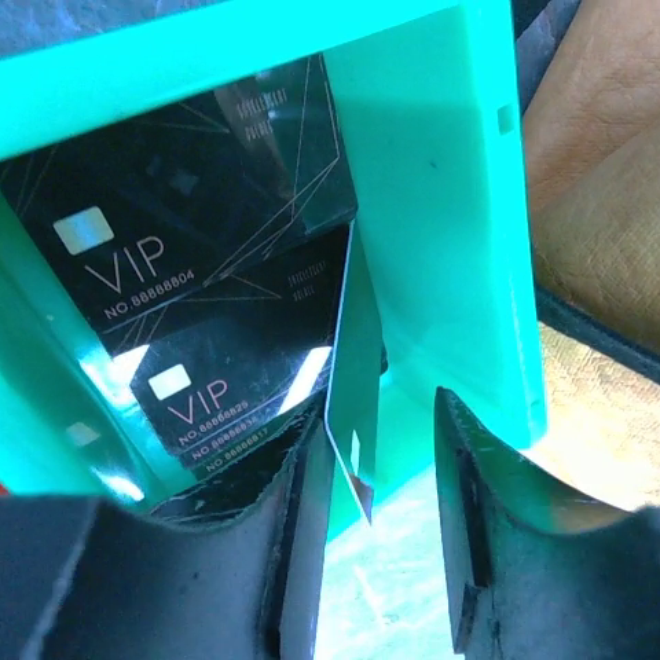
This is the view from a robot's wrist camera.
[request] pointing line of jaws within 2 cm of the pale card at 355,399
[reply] yep
